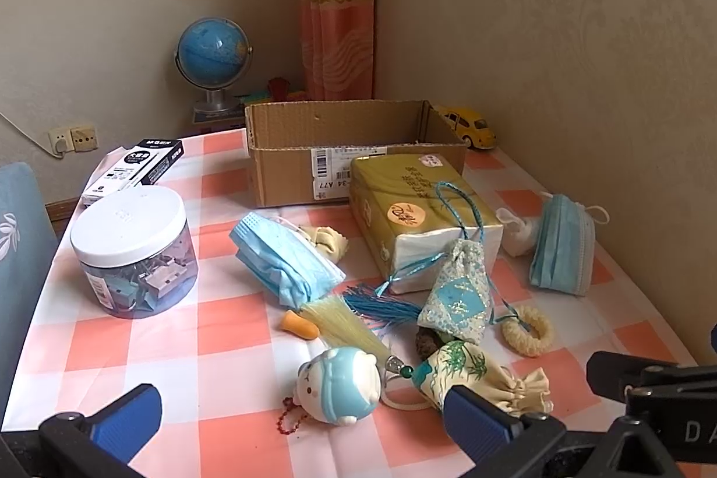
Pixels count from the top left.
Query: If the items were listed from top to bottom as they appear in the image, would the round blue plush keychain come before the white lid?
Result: No.
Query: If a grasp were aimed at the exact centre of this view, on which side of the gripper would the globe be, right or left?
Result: Left.
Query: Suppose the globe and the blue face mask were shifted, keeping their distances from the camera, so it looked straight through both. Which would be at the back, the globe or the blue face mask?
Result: The globe.
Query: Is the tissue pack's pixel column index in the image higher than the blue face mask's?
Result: Yes.
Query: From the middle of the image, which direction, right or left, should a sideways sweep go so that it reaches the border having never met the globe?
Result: Right.
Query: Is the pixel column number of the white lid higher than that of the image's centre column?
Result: No.
